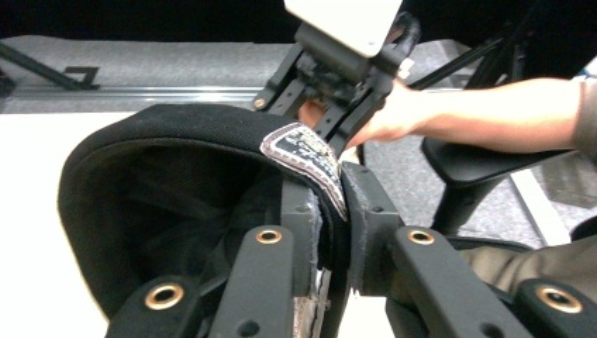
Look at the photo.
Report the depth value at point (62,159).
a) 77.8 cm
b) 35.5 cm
b)
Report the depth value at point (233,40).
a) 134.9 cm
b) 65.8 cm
a)
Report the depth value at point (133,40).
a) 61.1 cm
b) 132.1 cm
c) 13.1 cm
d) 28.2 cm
b)
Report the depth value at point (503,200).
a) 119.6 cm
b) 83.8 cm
a)
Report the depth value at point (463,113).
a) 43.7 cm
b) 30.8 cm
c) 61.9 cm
b)
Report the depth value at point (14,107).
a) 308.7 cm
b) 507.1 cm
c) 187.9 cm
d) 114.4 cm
d)
